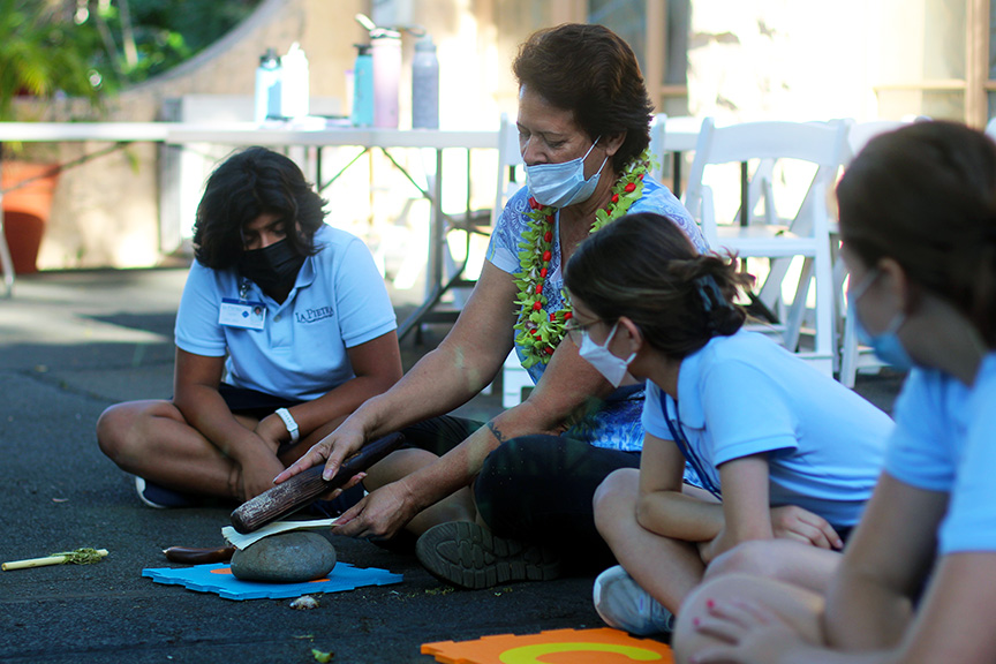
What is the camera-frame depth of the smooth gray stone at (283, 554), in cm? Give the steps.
Edge pixels: (230, 561), (336, 555)
Physical size across the line of sight ≈ 22.2 cm
Size in pixels = √((336 - 230)² + (561 - 555)²) = 106 px
Focal length ≈ 2320 px
Distance = focal length · physical size / size in pixels = 2320 · 22.2 / 106 = 485.9 cm
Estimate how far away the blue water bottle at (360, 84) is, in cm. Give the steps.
Edge pixels: (362, 44), (362, 126)
Physical size across the line of sight ≈ 36.8 cm
Size in pixels = 126 - 44 = 82 px
Distance = focal length · physical size / size in pixels = 2320 · 36.8 / 82 = 1041.2 cm
